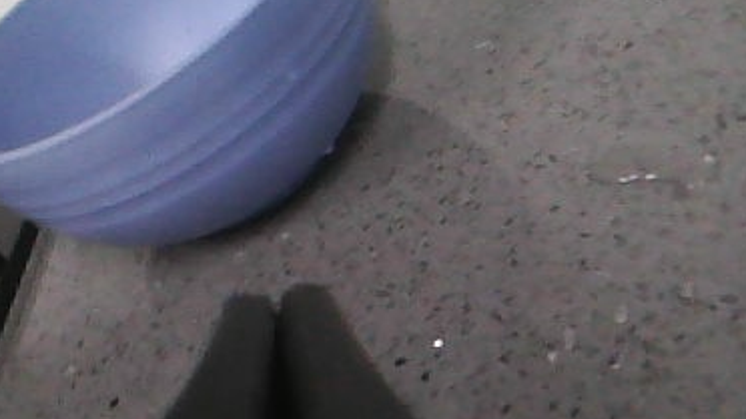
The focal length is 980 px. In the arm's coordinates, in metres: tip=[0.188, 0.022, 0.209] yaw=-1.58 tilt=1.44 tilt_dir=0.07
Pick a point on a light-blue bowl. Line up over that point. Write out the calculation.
Light-blue bowl: at (163, 91)
Where the gripper would land: below the picture
Error right in the picture ≈ -0.037 m
Error up in the picture ≈ 0.118 m
Picture right, in the arm's axes = (cos(yaw), sin(yaw)) = (cos(-1.58), sin(-1.58)) = (-0.009, -1.000)
Picture up, in the arm's axes = (-sin(yaw), cos(yaw)) = (1.000, -0.009)
Move = error right · picture right + error up · picture up = -0.037 · (-0.009, -1.000) + 0.118 · (1.000, -0.009) = (0.118, 0.036) m
New position = tip + move = (0.188, 0.022) + (0.118, 0.036) = (0.306, 0.058) m
Length of the move = √(0.118² + 0.036²) = 0.123 m
Already lined up (within 0.02 m)? 0.123 ≥ 0.02, so no
